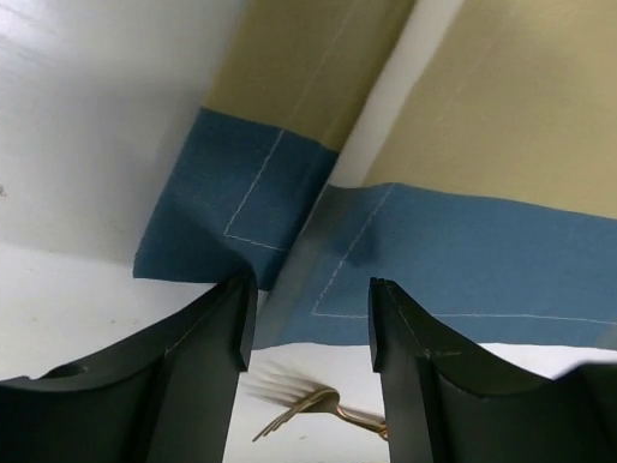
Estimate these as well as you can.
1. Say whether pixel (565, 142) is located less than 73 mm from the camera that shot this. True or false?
False
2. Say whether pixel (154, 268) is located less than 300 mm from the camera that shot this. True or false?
True
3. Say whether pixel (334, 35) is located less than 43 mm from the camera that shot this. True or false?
False
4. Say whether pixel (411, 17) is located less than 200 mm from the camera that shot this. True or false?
True
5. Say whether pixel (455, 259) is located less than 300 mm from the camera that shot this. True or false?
True
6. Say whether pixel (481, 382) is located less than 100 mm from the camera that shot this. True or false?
True
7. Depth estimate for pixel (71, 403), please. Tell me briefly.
I'd say 51 mm.
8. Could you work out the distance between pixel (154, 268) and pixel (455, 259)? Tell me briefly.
Around 99 mm.
